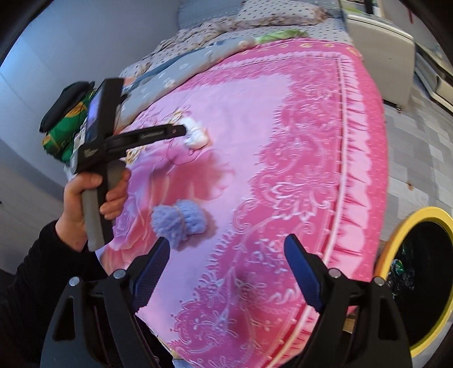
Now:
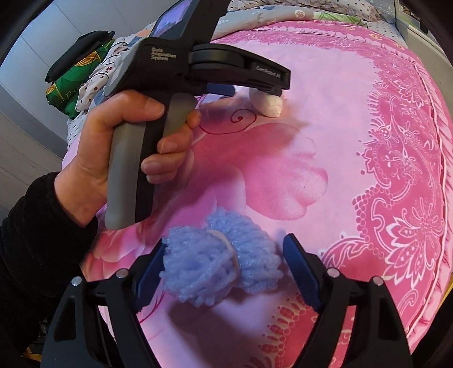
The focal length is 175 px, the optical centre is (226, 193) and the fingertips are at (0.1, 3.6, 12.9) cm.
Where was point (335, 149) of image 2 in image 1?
[242, 156]
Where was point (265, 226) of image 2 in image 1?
[202, 205]
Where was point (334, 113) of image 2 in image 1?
[249, 132]
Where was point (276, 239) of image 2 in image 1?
[209, 209]
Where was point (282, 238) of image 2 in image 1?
[211, 208]
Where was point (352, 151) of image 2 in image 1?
[252, 154]
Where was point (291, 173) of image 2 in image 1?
[215, 175]
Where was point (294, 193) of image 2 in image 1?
[217, 185]
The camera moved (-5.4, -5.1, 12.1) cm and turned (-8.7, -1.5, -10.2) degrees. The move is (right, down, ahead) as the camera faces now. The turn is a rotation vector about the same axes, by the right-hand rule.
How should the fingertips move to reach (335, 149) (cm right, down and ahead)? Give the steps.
In image 1: (242, 156)
Lens distortion: too large to triangulate
Depth ≈ 13.2 cm
Right of the camera ≈ 9.9 cm
Down from the camera ≈ -4.0 cm
Offset = (right, down, depth) − fingertips = (9.9, -4.0, 13.2) − (0.1, 3.6, 12.9) = (9.8, -7.6, 0.3) cm
Between the fingers? no
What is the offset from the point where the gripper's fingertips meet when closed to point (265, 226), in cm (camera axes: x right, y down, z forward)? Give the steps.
In image 1: (202, 205)
Lens distortion: small
Without the rotation = (202, 205) rotated by (8.7, 1.5, 10.2) degrees = (207, 174)
Disparity in x = 207 − 265 = -58 px
Pixels from centre = 207 − 226 = -19 px
Depth = (focal length × move right − pixels from centre × move ahead) ÷ disparity = (175 × (-5.4) − (-19) × 12.1) ÷ (-58) = (-945 − (-229.9)) ÷ (-58) = -715.1 ÷ (-58) = 12.3 cm
Right of the camera ≈ 2.9 cm
Down from the camera ≈ 2.5 cm
Offset = (right, down, depth) − fingertips = (2.9, 2.5, 12.3) − (0.1, 3.6, 12.9) = (2.8, -1.1, -0.6) cm
Between the fingers? maybe
